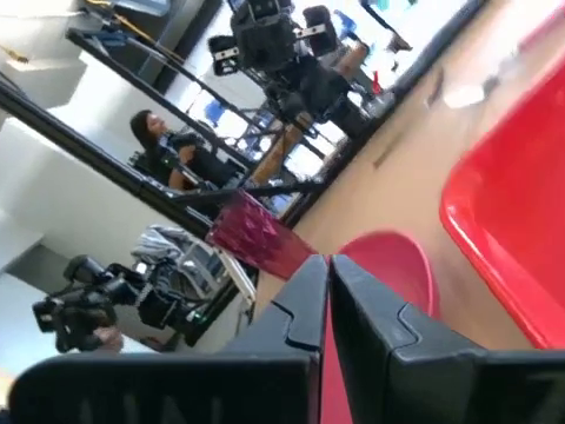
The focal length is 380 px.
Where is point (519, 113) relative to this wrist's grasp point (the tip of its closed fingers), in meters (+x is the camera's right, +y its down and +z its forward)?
(0.205, -0.109, 0.234)

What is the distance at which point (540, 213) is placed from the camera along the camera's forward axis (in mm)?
273

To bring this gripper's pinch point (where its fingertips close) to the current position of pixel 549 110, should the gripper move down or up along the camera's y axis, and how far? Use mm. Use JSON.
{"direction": "up", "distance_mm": 109}

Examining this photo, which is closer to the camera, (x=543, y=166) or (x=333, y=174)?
(x=543, y=166)

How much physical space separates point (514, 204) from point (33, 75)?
3.65 metres

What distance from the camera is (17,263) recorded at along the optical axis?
3485 mm

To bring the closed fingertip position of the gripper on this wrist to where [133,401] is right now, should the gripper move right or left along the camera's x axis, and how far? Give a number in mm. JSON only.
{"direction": "left", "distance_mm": 28}

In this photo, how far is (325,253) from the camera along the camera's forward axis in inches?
23.04

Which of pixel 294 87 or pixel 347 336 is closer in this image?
pixel 347 336

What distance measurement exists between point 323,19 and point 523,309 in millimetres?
454

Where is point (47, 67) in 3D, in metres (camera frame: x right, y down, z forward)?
(-1.921, -1.184, 3.184)

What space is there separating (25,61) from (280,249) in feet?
11.02

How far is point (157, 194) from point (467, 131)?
58.9 cm

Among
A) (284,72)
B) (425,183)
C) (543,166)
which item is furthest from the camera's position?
(284,72)

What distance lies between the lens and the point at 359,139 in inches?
29.03

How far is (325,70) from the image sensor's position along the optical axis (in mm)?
688

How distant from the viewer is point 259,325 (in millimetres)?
66

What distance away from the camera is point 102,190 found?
138.62 inches

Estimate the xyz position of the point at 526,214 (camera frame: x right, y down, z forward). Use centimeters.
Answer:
(18.7, 0.2, 28.3)

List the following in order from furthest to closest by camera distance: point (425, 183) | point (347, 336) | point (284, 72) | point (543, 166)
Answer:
point (284, 72) → point (425, 183) → point (543, 166) → point (347, 336)

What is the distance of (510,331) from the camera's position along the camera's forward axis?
24.3cm

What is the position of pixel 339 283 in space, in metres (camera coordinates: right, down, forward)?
(0.013, 0.017, 0.089)

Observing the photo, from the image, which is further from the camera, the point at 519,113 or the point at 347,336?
the point at 519,113

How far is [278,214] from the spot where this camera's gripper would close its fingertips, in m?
0.78

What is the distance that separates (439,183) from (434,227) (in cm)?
6.8

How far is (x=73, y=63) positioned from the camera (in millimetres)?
3343

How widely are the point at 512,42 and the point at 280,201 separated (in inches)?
20.92
